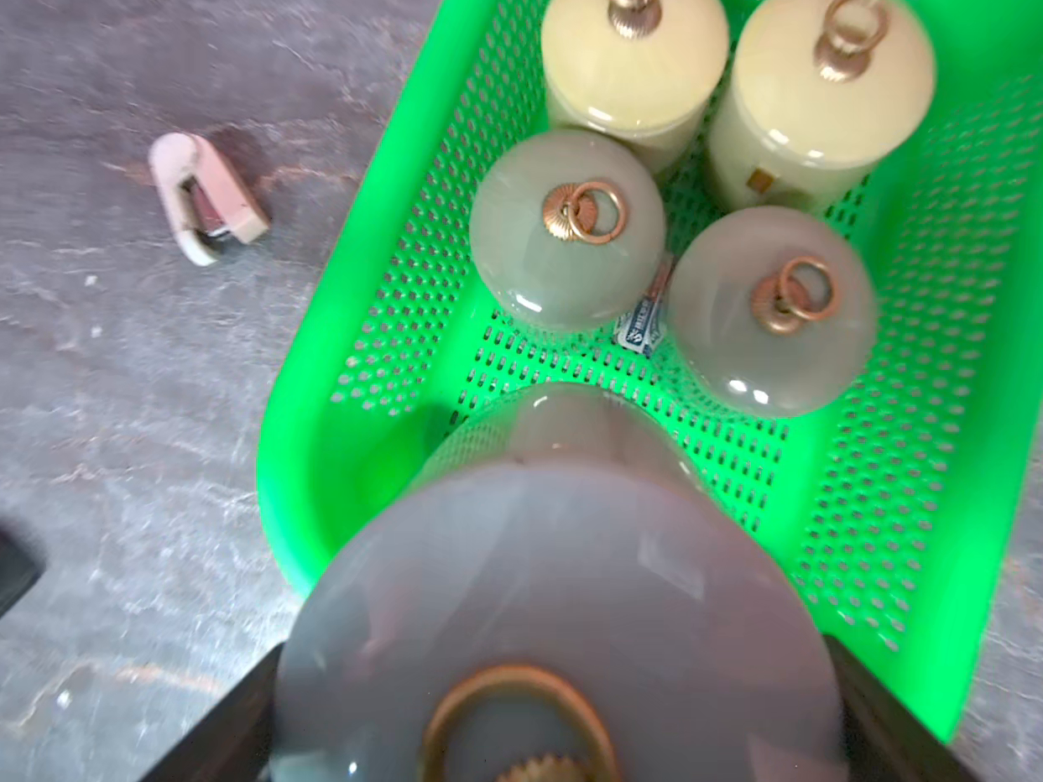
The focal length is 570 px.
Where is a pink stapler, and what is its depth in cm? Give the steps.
Pixel: (212, 211)
Edge pixels: (165, 212), (235, 172)
Apparent size = √((235 - 165)² + (212 - 172)²) = 81 px
Actual size ≈ 4.2 cm
Depth = focal length · actual size / apparent size = 570 · 4.2 / 81 = 29.6 cm
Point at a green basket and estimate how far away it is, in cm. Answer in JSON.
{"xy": [872, 491], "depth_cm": 24.9}
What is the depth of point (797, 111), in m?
0.234
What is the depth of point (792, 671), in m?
0.075
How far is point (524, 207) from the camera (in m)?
0.230
